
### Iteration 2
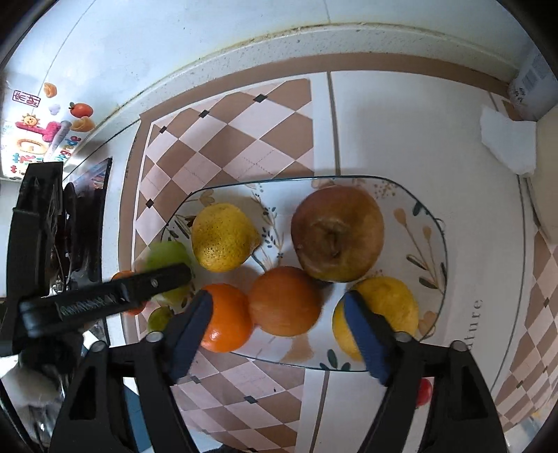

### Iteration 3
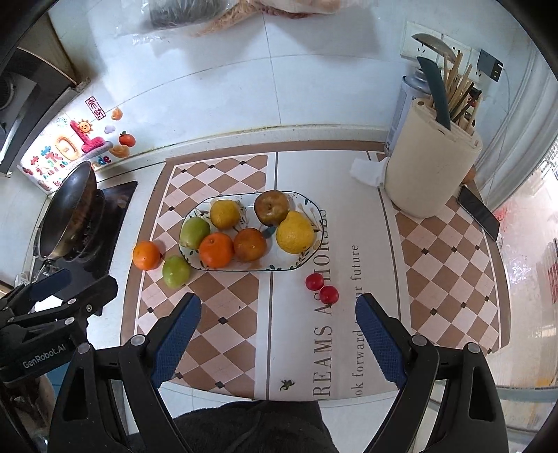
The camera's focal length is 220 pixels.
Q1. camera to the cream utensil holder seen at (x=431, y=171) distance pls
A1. 277 mm

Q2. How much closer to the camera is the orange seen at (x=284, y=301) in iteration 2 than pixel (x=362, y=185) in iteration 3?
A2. 290 mm

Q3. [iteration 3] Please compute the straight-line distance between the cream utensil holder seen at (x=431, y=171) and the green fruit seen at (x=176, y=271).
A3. 474 mm

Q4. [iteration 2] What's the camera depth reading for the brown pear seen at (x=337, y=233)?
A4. 122 mm

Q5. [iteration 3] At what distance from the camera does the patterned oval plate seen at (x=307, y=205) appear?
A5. 399 mm

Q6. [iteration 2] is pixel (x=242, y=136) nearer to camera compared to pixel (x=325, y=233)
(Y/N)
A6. N

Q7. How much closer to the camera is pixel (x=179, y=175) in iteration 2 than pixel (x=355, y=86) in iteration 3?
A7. 108 mm

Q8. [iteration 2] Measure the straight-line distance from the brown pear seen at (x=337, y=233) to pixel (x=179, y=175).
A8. 219 mm

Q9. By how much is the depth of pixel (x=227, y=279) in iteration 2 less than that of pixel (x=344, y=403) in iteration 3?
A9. 55 mm

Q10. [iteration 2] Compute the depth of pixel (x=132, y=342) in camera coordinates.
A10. 277 mm

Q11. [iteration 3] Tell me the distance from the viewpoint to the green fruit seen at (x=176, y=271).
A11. 352 mm

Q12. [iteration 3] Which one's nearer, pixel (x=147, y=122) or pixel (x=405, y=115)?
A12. Pixel (x=405, y=115)

